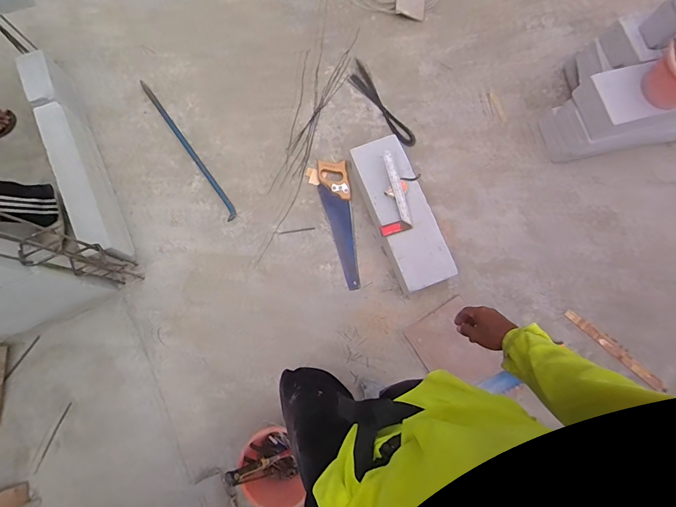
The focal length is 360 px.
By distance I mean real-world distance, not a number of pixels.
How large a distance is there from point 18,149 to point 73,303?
2.675 feet

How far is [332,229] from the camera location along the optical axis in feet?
4.748

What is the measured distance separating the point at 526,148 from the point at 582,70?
1.220ft

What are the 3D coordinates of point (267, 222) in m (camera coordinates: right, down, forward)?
(-0.290, -0.123, 1.466)

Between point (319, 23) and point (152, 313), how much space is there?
1.485m

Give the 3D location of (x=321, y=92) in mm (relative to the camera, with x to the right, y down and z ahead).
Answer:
(-75, -702, 1601)

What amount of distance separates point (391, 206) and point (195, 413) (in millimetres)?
1060

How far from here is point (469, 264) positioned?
1.418 metres

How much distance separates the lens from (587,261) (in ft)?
4.688

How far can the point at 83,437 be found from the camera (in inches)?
50.79

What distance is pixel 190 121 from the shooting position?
1538mm

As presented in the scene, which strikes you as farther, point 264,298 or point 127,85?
point 127,85

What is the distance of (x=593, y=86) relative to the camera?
126.3 cm

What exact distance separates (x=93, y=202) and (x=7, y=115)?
74.2 cm

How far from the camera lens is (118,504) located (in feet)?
4.095

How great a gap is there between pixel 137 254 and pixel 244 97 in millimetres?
800

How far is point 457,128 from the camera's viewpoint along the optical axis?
5.168ft

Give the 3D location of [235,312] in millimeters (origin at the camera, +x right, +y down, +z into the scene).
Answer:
(-403, 232, 1396)

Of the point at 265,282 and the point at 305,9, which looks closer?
the point at 265,282

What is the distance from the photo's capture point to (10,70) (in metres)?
1.615

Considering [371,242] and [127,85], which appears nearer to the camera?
[371,242]
